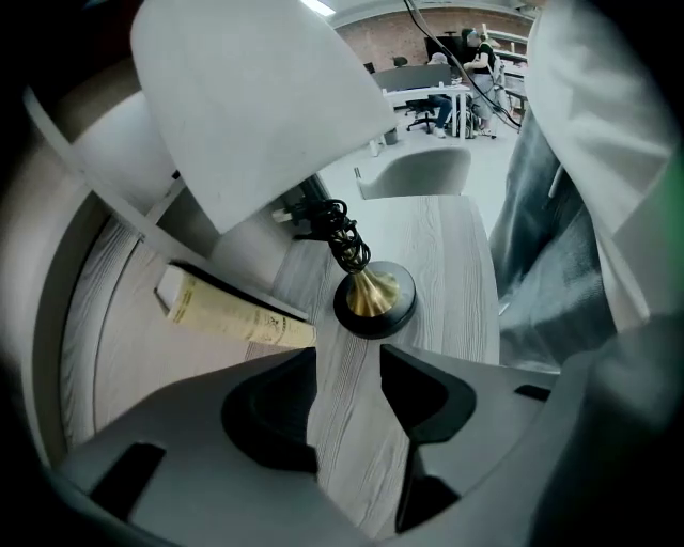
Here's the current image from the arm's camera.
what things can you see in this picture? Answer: there's a table lamp with a bundled black cord, a yellowish book-like object, a wood-grain table, a grey chair, gripper jaws, and people and desks in the background.
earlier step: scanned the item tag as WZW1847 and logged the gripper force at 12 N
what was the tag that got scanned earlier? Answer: the scanned tag was WZW1847.
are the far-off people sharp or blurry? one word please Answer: blurry
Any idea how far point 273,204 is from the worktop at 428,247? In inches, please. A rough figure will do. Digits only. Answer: 14
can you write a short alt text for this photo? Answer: a gripper's view of a lamp with a white shade standing on a wood-grain table, with an office-like room behind it.
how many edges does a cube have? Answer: twelve edges
